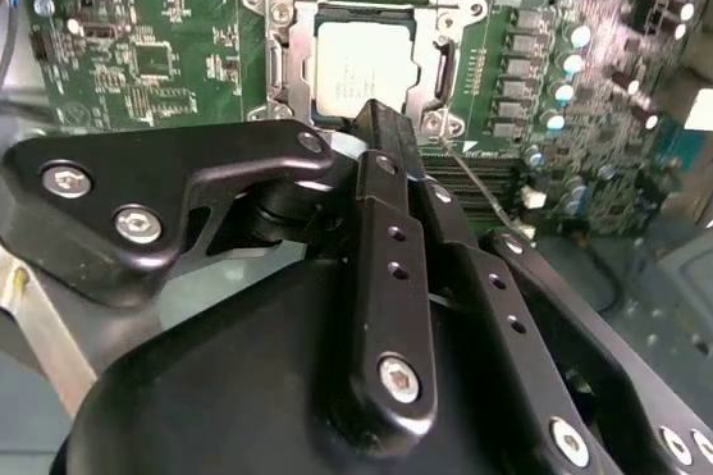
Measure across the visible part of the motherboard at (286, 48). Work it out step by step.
Actual size ≈ 28.5 cm
Edge pixels: (32, 48), (685, 48)
Size in the image = 685 − 32 = 653 px
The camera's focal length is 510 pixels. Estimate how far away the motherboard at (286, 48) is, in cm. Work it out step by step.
Distance = focal length × actual size ÷ size in the image = 510 × 28.5 ÷ 653 = 22.3 cm
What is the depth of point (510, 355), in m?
0.073
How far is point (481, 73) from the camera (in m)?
0.229
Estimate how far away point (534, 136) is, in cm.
24.6
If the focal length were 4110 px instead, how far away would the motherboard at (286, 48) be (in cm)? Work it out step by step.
Distance = focal length × actual size ÷ size in the image = 4110 × 28.5 ÷ 653 = 179.4 cm
